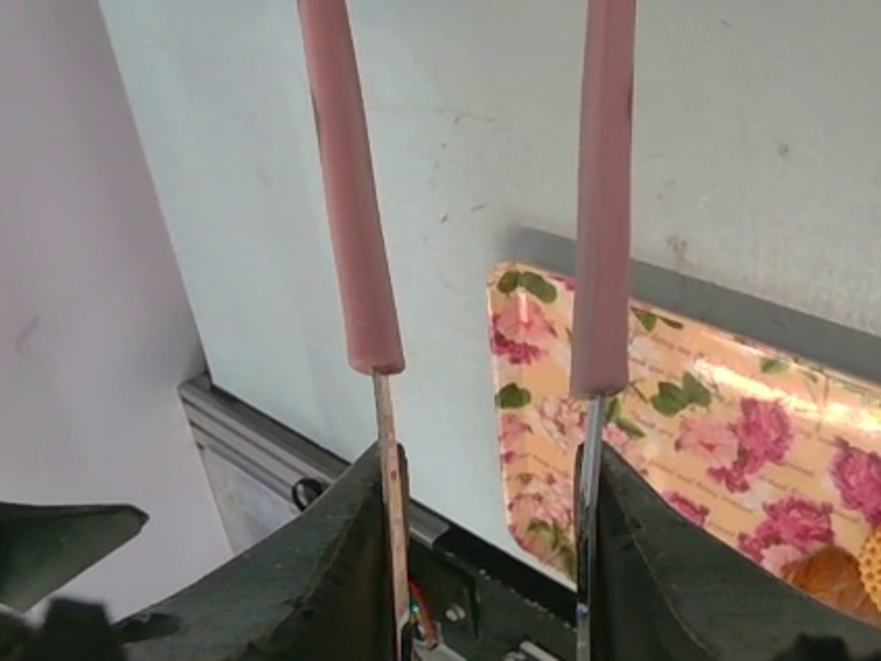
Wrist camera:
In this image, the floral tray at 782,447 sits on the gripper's right.
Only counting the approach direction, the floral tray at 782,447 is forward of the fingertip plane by 14.0 cm.
